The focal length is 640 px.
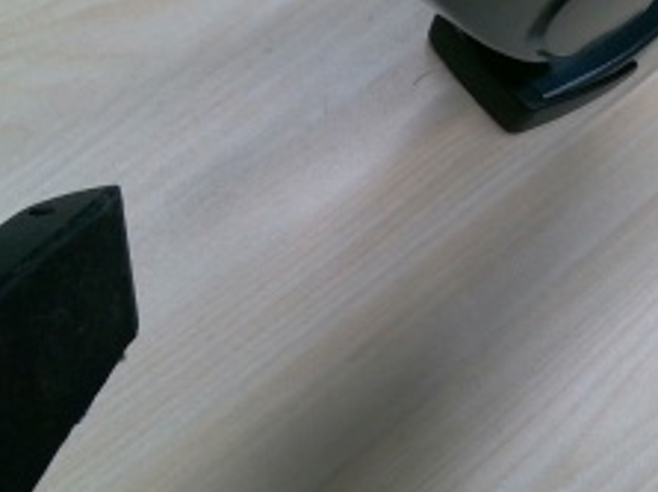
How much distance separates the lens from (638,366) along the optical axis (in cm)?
16.9

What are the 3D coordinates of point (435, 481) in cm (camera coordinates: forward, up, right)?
(16.1, -5.9, 2.7)

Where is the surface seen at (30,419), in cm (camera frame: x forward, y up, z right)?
(7.5, -1.9, -3.2)

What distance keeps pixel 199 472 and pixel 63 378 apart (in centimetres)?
9.1

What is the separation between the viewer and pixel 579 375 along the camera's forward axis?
16.9 centimetres

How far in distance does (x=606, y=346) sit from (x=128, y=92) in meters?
0.154

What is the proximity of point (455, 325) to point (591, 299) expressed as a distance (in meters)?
0.040

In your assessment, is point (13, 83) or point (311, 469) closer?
point (311, 469)

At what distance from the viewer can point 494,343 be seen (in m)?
0.171

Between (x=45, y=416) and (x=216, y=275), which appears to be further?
(x=216, y=275)

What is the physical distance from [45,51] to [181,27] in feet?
0.129

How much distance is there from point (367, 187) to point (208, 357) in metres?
0.063

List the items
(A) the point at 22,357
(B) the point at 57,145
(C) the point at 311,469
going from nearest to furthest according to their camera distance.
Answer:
(A) the point at 22,357, (C) the point at 311,469, (B) the point at 57,145

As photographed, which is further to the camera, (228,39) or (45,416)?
(228,39)

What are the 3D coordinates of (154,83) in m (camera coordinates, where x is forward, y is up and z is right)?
(0.191, 0.048, -0.050)

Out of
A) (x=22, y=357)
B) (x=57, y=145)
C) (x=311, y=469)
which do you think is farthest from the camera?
(x=57, y=145)

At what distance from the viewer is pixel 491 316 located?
173 millimetres

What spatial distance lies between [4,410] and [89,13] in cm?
15.9

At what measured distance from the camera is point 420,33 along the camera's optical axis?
0.648 feet

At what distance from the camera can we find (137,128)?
187mm

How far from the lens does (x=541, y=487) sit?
0.161 metres

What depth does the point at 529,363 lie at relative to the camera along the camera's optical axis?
0.169m

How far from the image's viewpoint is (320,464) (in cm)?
16.3
